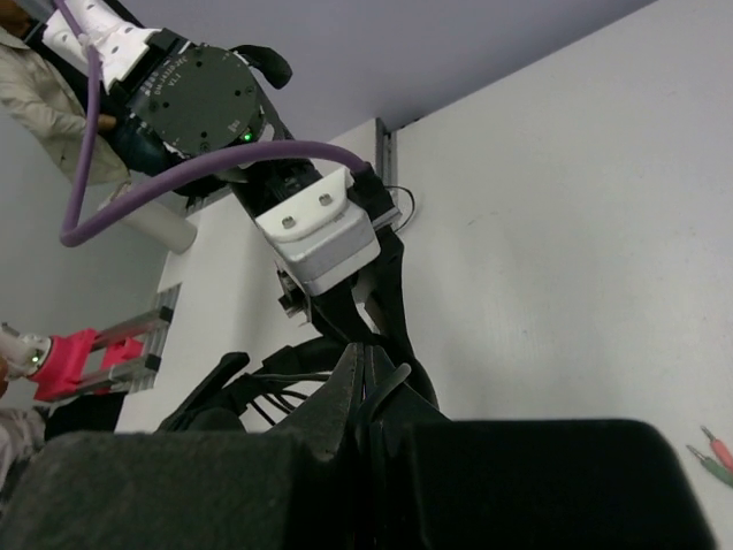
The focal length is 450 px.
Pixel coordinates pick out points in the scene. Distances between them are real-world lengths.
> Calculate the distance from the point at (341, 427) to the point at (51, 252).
It comes to 1.964 m.
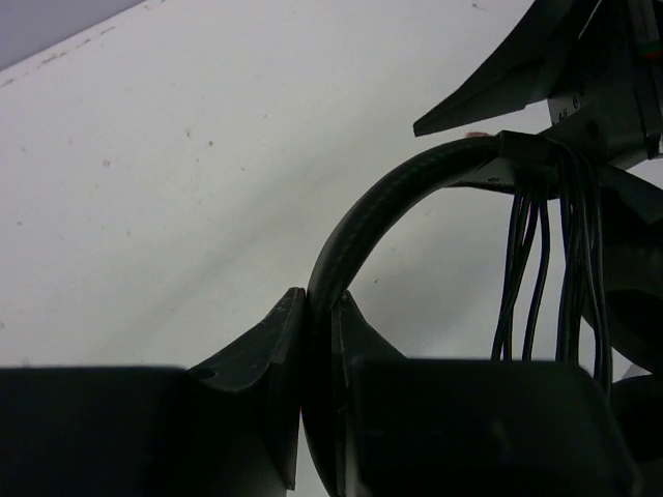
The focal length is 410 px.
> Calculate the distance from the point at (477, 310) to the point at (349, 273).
It comes to 0.342 m.
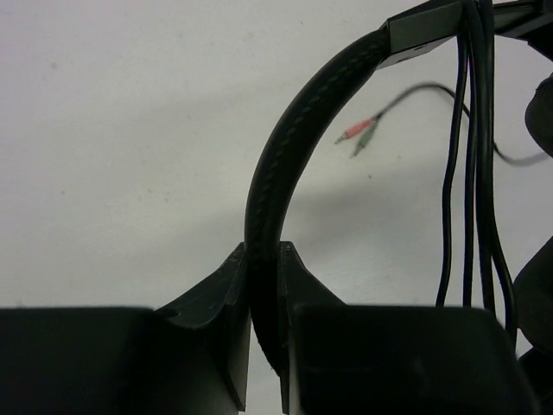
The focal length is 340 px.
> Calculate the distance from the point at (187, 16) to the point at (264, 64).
It comes to 0.098 m.
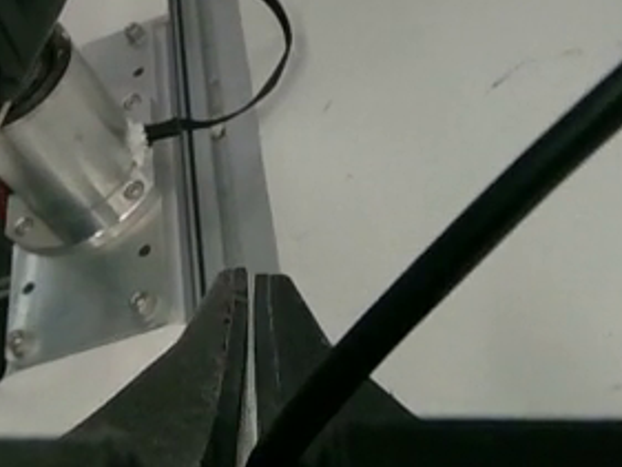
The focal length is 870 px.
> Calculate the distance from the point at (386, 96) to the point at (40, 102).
It comes to 0.160 m.
